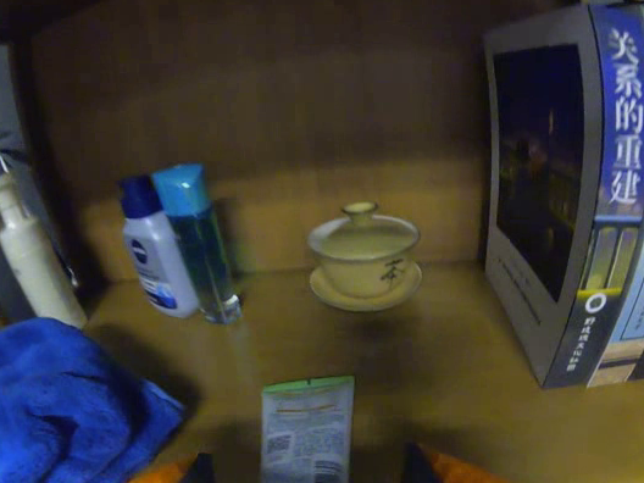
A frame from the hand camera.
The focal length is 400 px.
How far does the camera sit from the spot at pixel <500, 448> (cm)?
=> 17.1 cm
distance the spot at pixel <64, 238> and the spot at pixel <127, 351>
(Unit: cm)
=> 19.7 cm
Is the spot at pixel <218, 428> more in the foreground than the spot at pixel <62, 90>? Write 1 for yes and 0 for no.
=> 1
